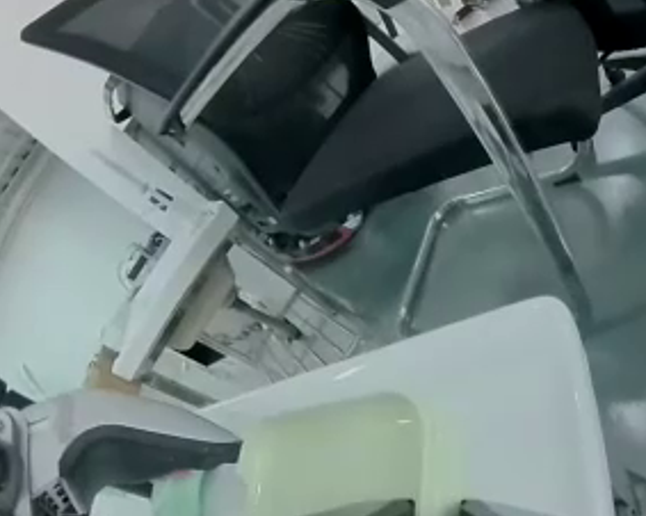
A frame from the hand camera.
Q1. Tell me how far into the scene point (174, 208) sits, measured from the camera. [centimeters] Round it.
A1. 102 cm

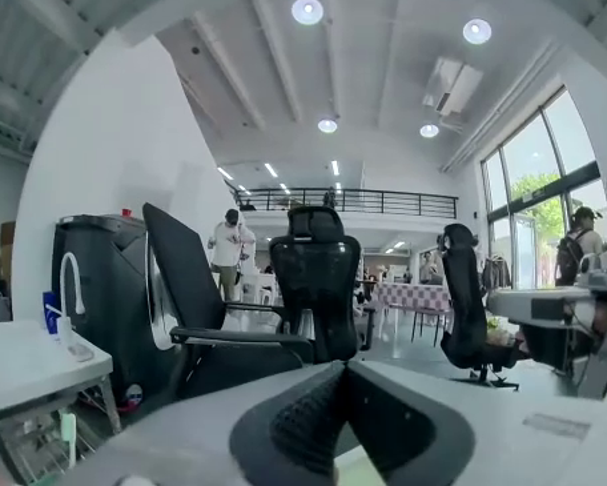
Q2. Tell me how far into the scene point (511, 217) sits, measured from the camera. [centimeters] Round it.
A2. 309 cm

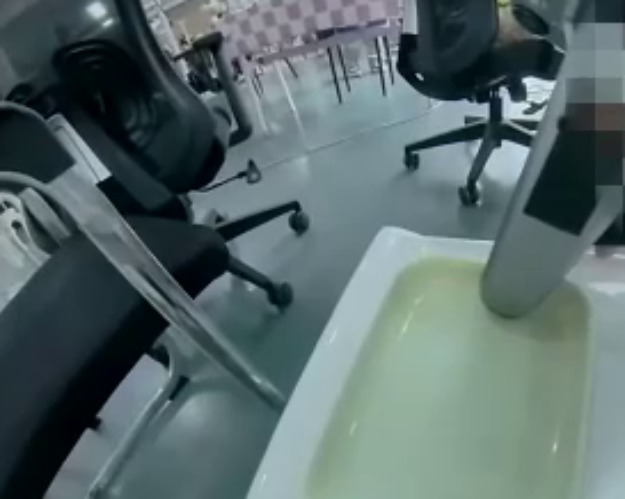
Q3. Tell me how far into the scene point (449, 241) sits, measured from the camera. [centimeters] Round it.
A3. 18 cm

